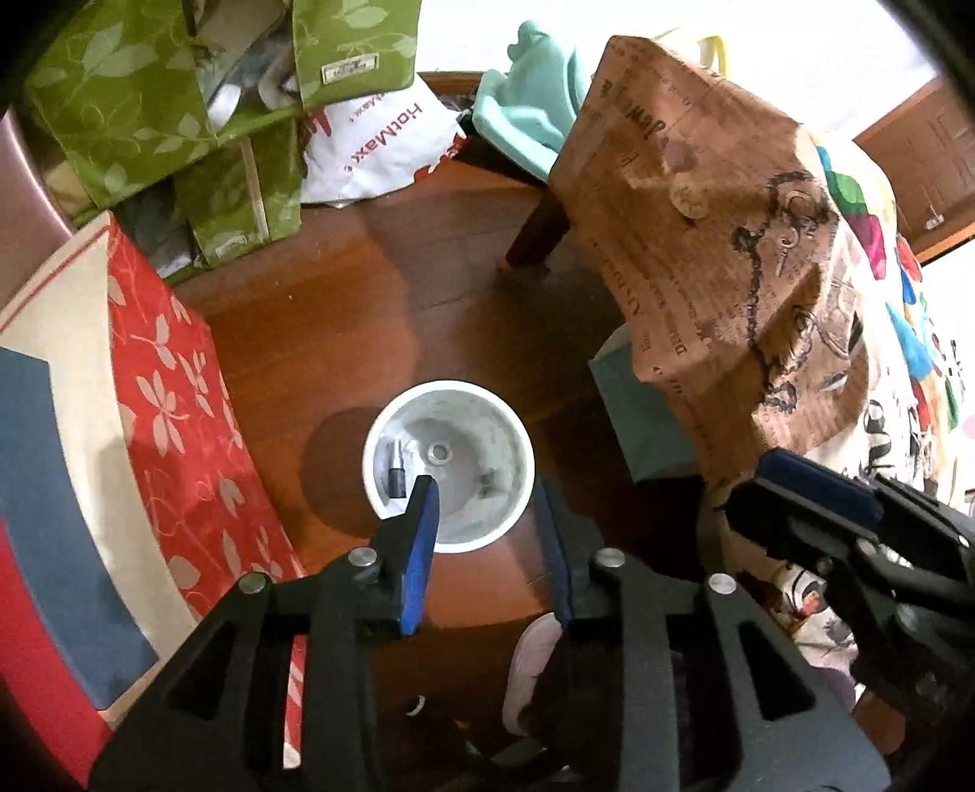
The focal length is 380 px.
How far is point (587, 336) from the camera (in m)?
0.70
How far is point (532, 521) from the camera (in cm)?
58.5
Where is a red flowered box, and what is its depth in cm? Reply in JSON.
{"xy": [177, 390], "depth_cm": 29.3}
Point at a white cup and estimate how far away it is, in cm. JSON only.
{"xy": [449, 466], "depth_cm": 54.9}
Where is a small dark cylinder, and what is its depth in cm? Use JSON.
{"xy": [395, 472], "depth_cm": 52.1}
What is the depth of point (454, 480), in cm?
54.1
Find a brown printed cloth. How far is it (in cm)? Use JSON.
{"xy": [719, 231], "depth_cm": 27.4}
